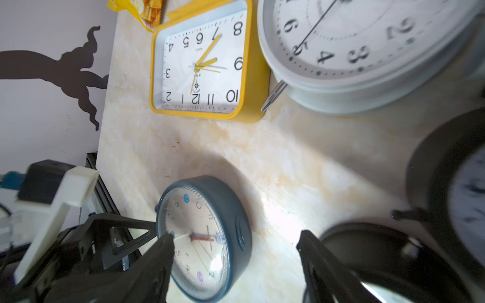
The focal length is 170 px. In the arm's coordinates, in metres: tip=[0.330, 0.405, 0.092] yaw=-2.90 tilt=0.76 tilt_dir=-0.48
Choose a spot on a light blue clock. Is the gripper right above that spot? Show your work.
Light blue clock: pixel (199, 209)
Where the gripper would land: (286, 205)
Error right in the picture ≈ -0.080 m
Error up in the picture ≈ -0.011 m
Picture right, in the arm's axes = (cos(yaw), sin(yaw)) = (cos(-2.90), sin(-2.90)) = (-0.971, -0.239)
Picture up, in the arm's axes = (-sin(yaw), cos(yaw)) = (0.239, -0.971)
Move = error right * picture right + error up * picture up = -0.080 * (-0.971, -0.239) + (-0.011) * (0.239, -0.971) = (0.075, 0.030) m
Target = tip + move = (0.330, 0.405) + (0.075, 0.030) = (0.405, 0.435) m
Length of the move = sqrt(0.075^2 + 0.030^2) = 0.081 m
Lined up (within 0.02 m)? 0.081 >= 0.02, so no
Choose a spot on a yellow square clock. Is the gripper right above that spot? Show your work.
Yellow square clock: pixel (211, 70)
Where the gripper would land: (286, 205)
Error right in the picture ≈ -0.077 m
Error up in the picture ≈ 0.129 m
Picture right, in the arm's axes = (cos(yaw), sin(yaw)) = (cos(-2.90), sin(-2.90)) = (-0.971, -0.239)
Picture up, in the arm's axes = (-sin(yaw), cos(yaw)) = (0.239, -0.971)
Move = error right * picture right + error up * picture up = -0.077 * (-0.971, -0.239) + 0.129 * (0.239, -0.971) = (0.106, -0.107) m
Target = tip + move = (0.330, 0.405) + (0.106, -0.107) = (0.436, 0.298) m
Length of the move = sqrt(0.106^2 + (-0.107)^2) = 0.151 m
Lined up (within 0.02 m)? 0.151 >= 0.02, so no
